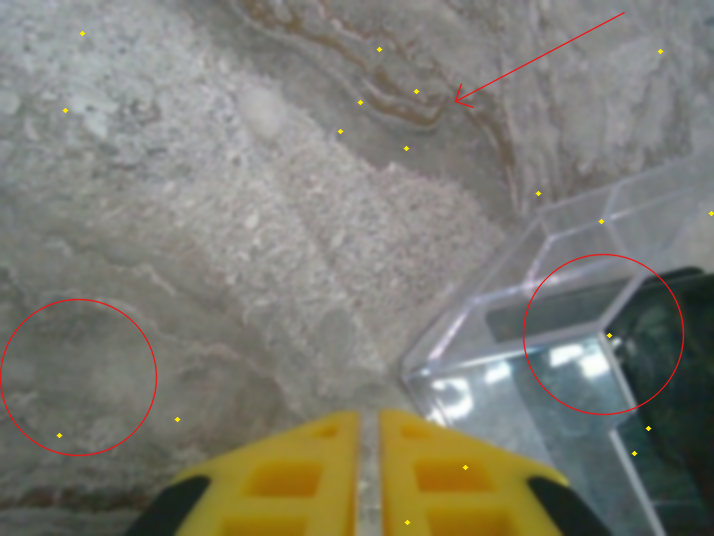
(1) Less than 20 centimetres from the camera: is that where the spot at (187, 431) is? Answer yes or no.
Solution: Yes.
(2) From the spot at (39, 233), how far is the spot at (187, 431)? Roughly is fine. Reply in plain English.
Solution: Roughly 4 centimetres.
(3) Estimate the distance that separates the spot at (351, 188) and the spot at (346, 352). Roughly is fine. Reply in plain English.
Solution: My estimate is 4 centimetres.
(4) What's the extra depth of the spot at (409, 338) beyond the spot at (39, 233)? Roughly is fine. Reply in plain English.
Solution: Depth difference is 5 centimetres.
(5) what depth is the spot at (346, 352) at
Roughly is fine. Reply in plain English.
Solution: About 11 centimetres from the camera.
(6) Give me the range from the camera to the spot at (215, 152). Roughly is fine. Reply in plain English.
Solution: Its depth is about 9 centimetres.
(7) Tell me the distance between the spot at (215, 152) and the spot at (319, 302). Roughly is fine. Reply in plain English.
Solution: Around 4 centimetres, point to point.
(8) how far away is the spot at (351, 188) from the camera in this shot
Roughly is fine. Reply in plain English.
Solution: I'd say 12 centimetres.
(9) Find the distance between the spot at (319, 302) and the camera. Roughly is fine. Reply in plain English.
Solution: I'd say 10 centimetres.
